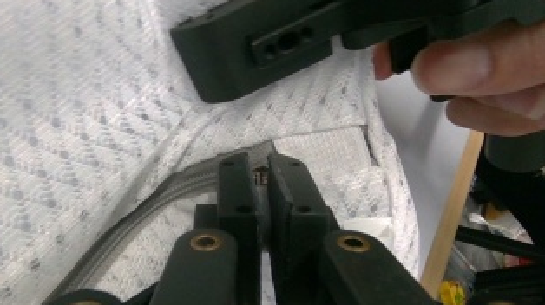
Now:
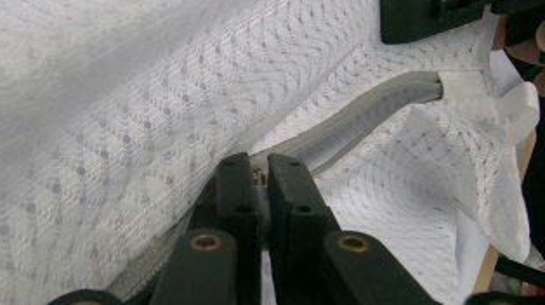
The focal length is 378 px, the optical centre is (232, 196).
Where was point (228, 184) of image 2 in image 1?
on the gripper
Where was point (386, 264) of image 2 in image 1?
on the gripper
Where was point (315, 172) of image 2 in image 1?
out of view
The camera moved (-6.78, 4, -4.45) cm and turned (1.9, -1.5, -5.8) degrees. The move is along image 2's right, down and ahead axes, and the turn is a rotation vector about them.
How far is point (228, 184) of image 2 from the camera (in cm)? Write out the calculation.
Same point in image 1: it moves with the camera, so can't triangulate
Depth ~ 9.6 cm
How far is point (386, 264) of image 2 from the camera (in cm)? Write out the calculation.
Same point in image 1: it moves with the camera, so can't triangulate
Depth ~ 6.9 cm
